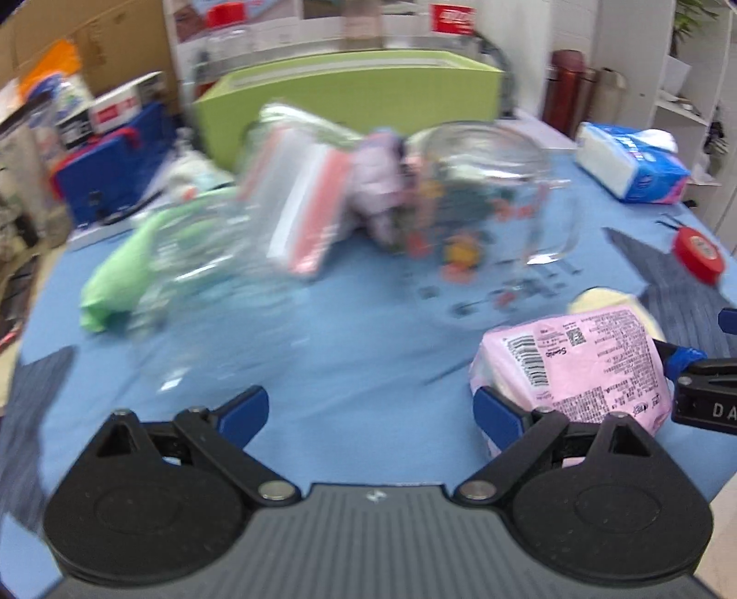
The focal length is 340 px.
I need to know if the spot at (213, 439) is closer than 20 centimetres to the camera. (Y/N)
Y
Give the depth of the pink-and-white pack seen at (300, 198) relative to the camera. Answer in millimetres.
It's roughly 217 millimetres from the lens.
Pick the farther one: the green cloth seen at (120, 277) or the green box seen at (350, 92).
It's the green box.
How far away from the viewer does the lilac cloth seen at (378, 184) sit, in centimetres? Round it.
About 19 centimetres from the camera.
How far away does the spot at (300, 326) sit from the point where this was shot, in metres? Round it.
Looks like 0.20 metres.
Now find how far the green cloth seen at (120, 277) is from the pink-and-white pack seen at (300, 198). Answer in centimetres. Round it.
I'd say 13 centimetres.
